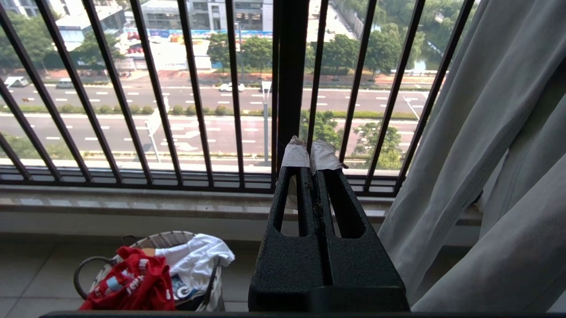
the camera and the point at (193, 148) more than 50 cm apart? yes
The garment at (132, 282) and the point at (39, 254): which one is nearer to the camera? the garment at (132, 282)
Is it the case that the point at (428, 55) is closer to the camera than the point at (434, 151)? no
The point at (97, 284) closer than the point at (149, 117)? yes
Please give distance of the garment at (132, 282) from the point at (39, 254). 85.8 cm
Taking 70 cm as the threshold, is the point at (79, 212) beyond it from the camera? yes
